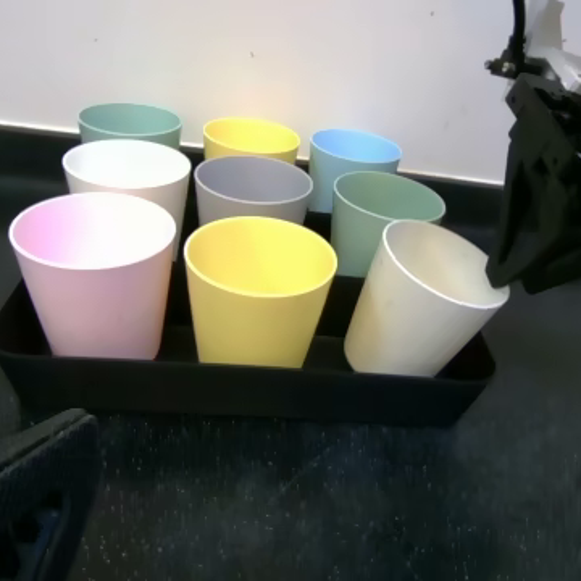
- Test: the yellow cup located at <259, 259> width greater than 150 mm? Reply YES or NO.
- NO.
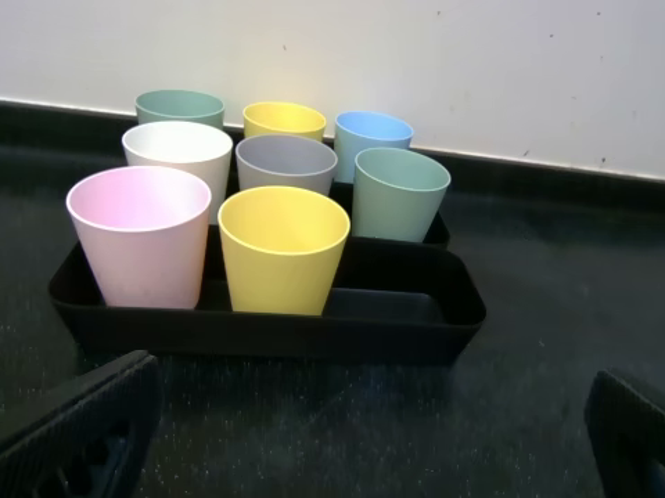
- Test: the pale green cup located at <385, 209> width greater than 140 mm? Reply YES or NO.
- NO.
